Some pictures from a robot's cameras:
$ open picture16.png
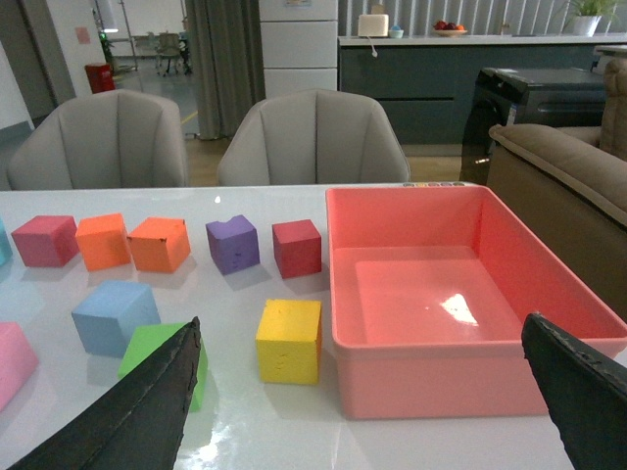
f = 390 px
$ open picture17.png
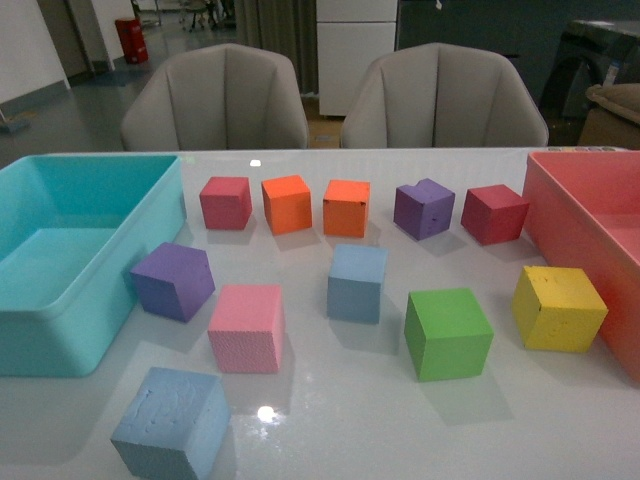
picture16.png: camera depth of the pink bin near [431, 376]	32.9 centimeters
